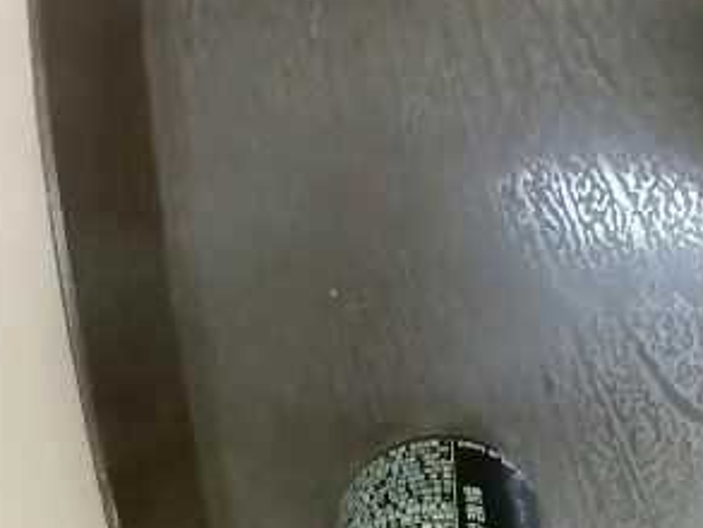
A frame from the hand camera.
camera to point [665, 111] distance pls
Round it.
20 cm
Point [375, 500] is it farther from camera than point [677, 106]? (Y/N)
N
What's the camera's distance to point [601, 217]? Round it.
20 cm
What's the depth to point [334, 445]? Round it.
22 cm
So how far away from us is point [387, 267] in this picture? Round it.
21 cm
